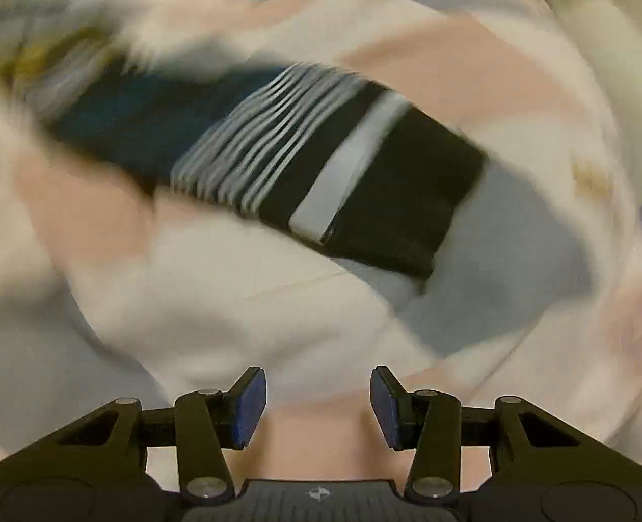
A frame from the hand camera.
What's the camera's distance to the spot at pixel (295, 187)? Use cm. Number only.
20.7

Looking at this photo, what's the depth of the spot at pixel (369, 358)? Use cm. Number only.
18.6

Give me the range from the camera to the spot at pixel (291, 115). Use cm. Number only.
22.6

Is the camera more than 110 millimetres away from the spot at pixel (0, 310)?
Yes.

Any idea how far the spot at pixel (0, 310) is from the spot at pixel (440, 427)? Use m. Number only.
0.262

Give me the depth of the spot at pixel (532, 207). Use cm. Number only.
19.4

